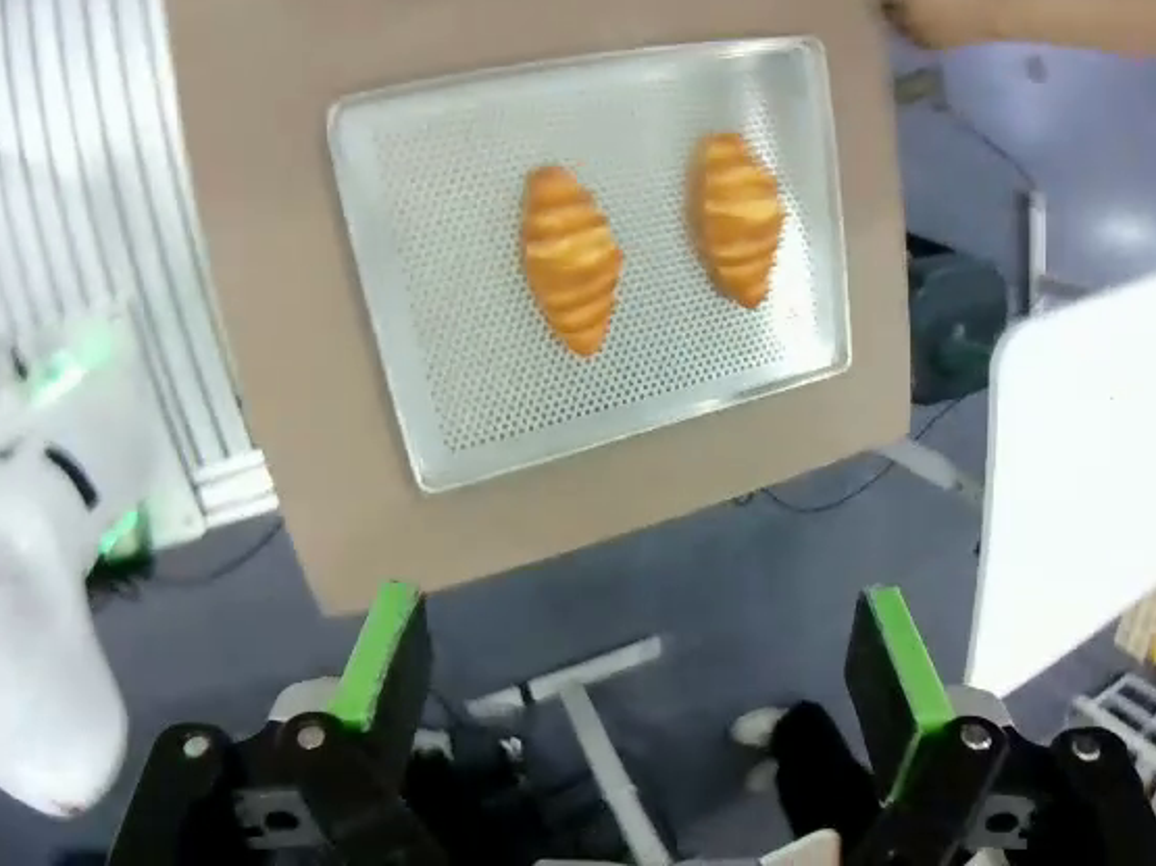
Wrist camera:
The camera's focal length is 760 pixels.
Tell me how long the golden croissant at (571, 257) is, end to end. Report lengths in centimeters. 13.0
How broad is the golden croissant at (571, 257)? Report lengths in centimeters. 7.1
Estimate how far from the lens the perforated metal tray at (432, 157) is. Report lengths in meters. 0.517
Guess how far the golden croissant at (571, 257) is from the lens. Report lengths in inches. 20.8
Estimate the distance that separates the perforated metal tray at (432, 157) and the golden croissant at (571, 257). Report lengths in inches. 5.0
